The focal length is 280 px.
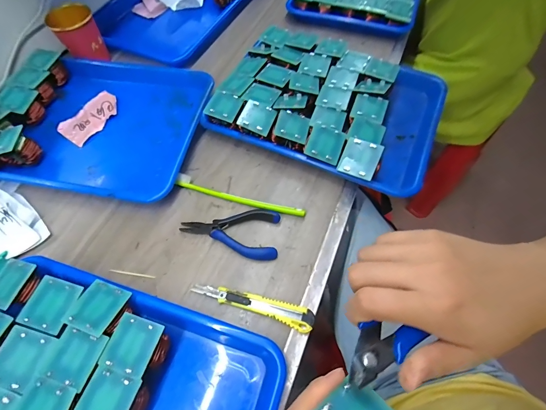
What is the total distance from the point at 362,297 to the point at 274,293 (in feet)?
0.59

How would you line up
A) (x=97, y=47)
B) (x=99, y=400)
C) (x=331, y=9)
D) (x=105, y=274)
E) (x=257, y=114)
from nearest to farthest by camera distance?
(x=99, y=400) → (x=105, y=274) → (x=257, y=114) → (x=97, y=47) → (x=331, y=9)

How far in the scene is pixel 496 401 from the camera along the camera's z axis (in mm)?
316

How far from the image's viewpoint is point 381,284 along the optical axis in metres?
0.17

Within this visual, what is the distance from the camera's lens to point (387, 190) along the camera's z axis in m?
0.36

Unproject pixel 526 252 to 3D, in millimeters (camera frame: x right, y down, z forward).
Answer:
(168, 32, 188)

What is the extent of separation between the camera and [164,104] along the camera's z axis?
18.83 inches

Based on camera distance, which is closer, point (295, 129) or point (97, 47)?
point (295, 129)

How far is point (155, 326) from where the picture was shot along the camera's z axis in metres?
0.27

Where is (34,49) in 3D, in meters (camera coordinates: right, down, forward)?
(-0.413, -0.269, 0.491)

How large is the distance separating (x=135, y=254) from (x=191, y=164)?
0.15m

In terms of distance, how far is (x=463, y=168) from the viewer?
4.319 ft

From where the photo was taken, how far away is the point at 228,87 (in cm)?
42.5

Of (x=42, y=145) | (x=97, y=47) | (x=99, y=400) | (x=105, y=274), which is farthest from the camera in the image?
(x=97, y=47)

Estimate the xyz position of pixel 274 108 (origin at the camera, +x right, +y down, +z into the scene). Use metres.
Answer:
(0.002, -0.137, 0.403)

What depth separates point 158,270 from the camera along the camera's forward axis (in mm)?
348

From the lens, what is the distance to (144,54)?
556 millimetres

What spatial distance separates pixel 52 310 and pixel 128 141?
26.5 centimetres

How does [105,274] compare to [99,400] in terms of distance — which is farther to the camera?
[105,274]

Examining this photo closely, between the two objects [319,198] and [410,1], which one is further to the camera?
[410,1]

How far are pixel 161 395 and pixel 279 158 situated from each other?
31.7 cm

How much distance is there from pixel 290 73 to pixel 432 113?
22.9 centimetres

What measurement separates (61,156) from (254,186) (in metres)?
0.31
